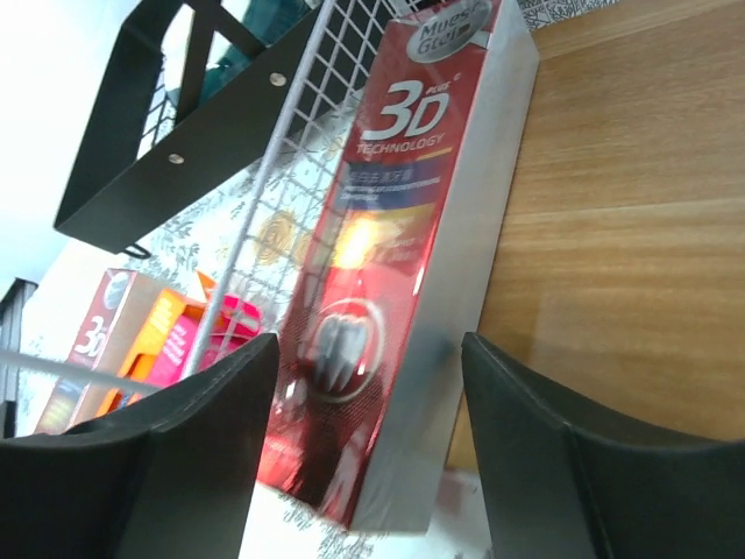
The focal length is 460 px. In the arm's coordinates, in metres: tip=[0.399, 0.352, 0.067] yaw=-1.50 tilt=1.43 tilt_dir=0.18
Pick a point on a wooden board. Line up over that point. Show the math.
Wooden board: pixel (617, 296)
Spot straight below the gripper: (368, 343)
Gap right in the image ≈ 0.071 m
Gap up in the image ≈ 0.010 m
Image right, in the arm's axes = (cos(yaw), sin(yaw)) = (cos(-1.50), sin(-1.50)) = (0.071, -0.997)
Image up, in the arm's axes = (-sin(yaw), cos(yaw)) = (0.997, 0.071)
Move = gap right × image right + gap up × image up = 0.071 × (0.071, -0.997) + 0.010 × (0.997, 0.071) = (0.015, -0.070) m
New position = tip + move = (0.399, 0.352) + (0.015, -0.070) = (0.414, 0.282) m
Distance to move = √(0.015² + (-0.070)²) = 0.072 m
Already lined up (within 0.02 m)? 0.072 ≥ 0.02, so no
